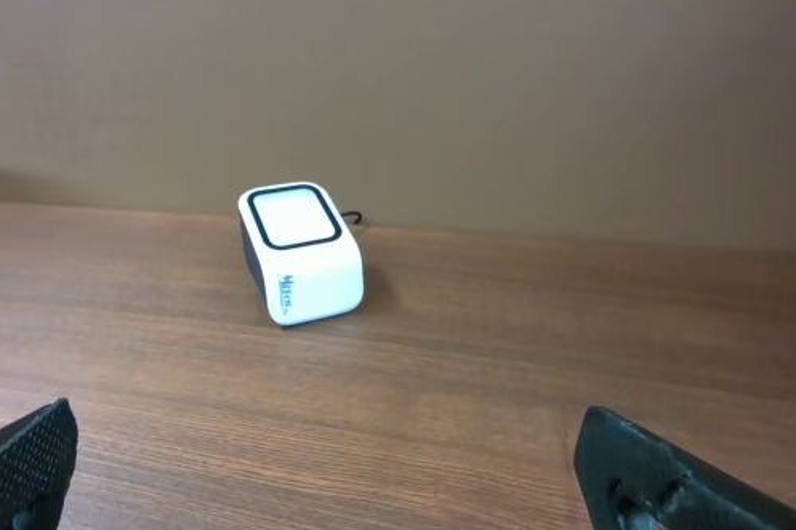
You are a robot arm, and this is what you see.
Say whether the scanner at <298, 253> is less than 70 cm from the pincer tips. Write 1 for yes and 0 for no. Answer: 1
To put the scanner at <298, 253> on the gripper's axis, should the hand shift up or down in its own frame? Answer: down
